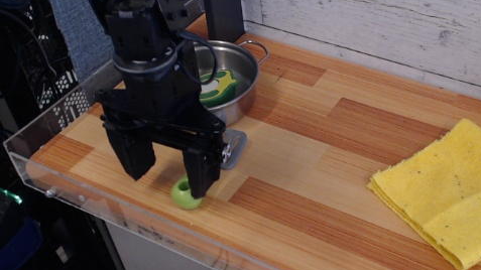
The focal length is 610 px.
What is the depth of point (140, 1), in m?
0.369
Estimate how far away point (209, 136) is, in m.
0.415
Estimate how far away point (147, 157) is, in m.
0.471
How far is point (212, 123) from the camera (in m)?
0.408
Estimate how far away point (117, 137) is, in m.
0.437
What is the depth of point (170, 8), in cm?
37.2
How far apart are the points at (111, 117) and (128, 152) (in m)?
0.028
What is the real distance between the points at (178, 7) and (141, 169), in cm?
13.9
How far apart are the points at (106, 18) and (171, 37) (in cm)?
4.0
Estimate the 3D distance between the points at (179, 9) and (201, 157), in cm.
9.7
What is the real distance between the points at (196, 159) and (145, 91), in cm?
5.6
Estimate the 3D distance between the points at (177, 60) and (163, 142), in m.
0.063
